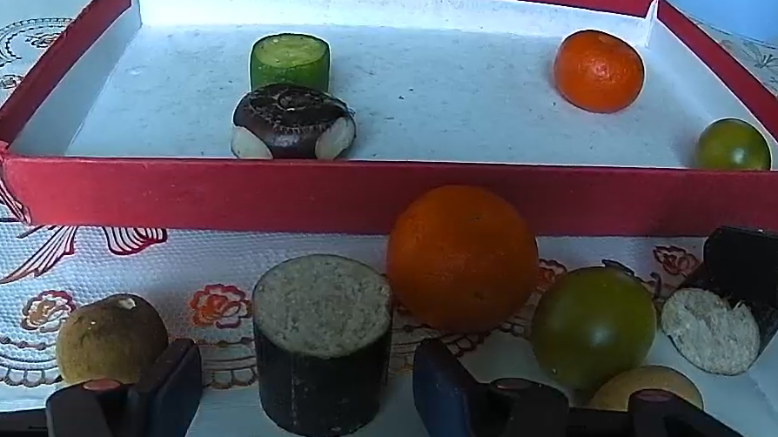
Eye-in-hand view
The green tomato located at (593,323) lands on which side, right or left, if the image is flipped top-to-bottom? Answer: right
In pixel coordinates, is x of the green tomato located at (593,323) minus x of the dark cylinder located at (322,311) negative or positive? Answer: positive
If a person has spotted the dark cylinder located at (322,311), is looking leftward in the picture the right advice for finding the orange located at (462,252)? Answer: no
